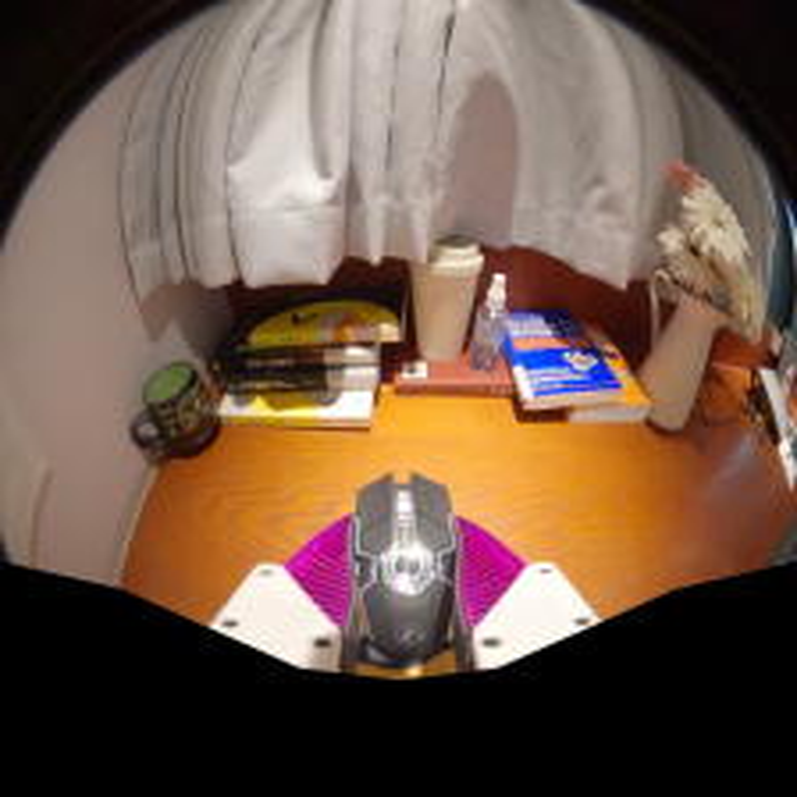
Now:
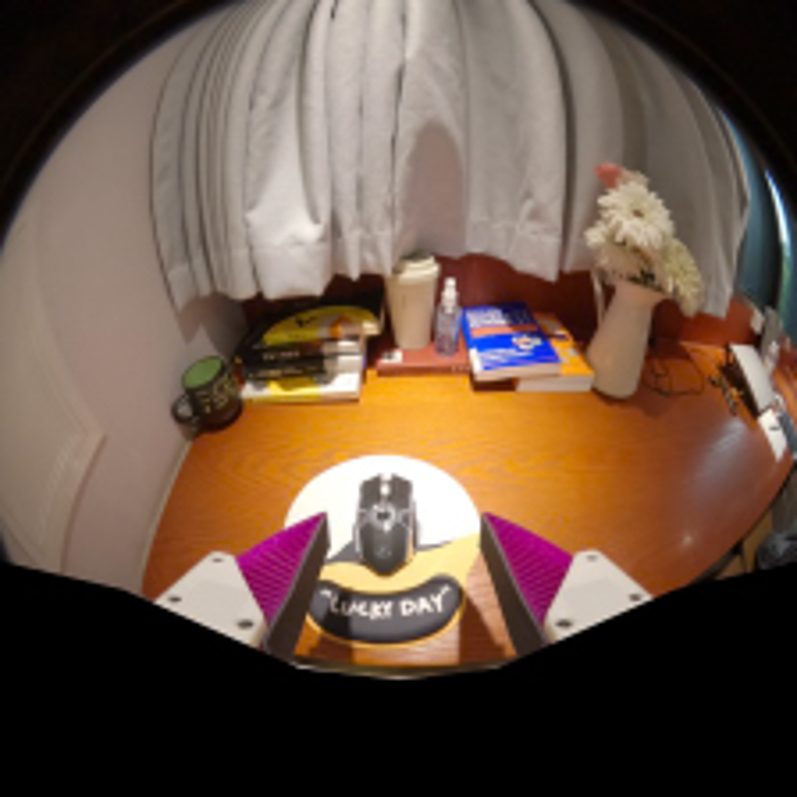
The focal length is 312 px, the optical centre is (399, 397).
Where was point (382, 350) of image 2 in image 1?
[401, 361]
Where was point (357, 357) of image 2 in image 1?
[370, 370]
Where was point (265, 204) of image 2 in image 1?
[254, 154]
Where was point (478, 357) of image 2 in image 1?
[526, 377]
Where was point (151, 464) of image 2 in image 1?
[108, 499]
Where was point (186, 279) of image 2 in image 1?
[154, 261]
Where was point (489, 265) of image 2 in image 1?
[534, 262]
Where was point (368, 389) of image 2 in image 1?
[382, 413]
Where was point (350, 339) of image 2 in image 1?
[362, 346]
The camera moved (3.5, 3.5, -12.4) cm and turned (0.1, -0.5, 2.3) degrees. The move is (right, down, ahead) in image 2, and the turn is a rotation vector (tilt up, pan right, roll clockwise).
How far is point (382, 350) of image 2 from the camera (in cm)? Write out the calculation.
Match in image 1: (401, 361)
Lens distortion: small
Corrected for the turn = (401, 361) rotated by (-0.1, 0.5, -2.3) degrees = (402, 361)
Shift in x = 402 - 382 = 20 px
Pixels from centre = 402 - 399 = 3 px
Depth = (focal length * move right - pixels from centre * move ahead) / shift = (312 * 3.5 - 3 * (-12.4)) / 20 = (1092 - (-37.2)) / 20 = 1129.2 / 20 = 56.5 cm
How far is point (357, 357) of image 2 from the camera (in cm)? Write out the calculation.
Match in image 1: (370, 370)
Lens distortion: small
Corrected for the turn = (370, 370) rotated by (-0.1, 0.5, -2.3) degrees = (372, 372)
Shift in x = 372 - 357 = 15 px
Pixels from centre = 372 - 399 = -27 px
Depth = (focal length * move right - pixels from centre * move ahead) / shift = (312 * 3.5 - (-27) * (-12.4)) / 15 = (1092 - 334.8) / 15 = 757.2 / 15 = 50.5 cm
